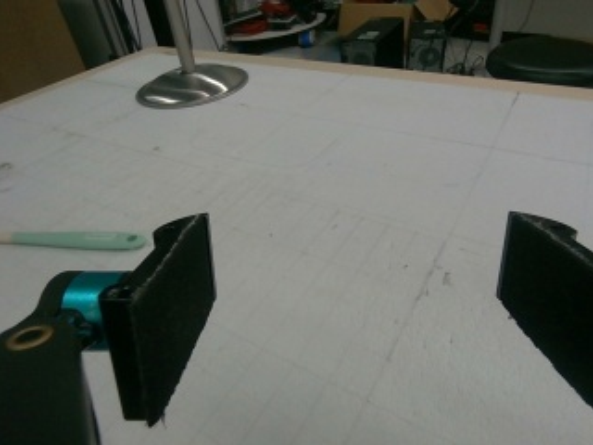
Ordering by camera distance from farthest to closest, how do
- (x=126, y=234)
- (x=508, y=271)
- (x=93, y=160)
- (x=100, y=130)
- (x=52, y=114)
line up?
(x=52, y=114)
(x=100, y=130)
(x=93, y=160)
(x=126, y=234)
(x=508, y=271)

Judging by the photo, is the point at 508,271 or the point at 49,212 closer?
the point at 508,271

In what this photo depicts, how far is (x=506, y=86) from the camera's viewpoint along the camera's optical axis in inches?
17.15

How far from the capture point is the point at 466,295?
0.723 feet

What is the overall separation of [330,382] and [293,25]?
130.54 inches

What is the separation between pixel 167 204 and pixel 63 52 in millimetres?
2028

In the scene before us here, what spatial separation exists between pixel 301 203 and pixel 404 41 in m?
1.95

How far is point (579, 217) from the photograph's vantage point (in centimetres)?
25.8

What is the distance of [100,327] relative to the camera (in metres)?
0.07

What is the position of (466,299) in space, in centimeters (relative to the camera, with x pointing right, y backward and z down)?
(9.4, -21.8, 4.3)

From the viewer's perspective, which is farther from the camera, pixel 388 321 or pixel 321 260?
pixel 321 260

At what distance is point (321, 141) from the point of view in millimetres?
380

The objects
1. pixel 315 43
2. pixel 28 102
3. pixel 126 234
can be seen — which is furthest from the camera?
pixel 315 43

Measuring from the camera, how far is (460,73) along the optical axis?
2100mm

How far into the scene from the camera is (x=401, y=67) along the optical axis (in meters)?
2.00

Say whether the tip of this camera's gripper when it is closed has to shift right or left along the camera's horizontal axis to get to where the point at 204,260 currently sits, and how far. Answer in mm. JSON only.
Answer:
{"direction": "left", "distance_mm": 35}

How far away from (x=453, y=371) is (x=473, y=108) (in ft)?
0.99

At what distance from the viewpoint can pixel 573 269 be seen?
7.4 cm

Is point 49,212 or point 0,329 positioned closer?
point 0,329

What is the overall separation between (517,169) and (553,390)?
0.620 ft

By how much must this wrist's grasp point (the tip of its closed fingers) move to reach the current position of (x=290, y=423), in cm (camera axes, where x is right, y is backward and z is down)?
(-1.7, -6.7, 8.3)

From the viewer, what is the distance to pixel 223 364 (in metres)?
0.21

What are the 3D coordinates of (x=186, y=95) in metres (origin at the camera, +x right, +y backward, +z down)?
(-0.135, -0.502, -0.156)

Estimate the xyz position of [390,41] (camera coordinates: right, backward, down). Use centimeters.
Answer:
(43.4, -183.6, -83.5)

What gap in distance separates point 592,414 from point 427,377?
0.224 ft

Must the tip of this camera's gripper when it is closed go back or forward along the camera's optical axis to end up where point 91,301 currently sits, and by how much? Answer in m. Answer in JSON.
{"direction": "back", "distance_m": 0.038}

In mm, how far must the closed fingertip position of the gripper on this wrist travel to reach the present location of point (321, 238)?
161
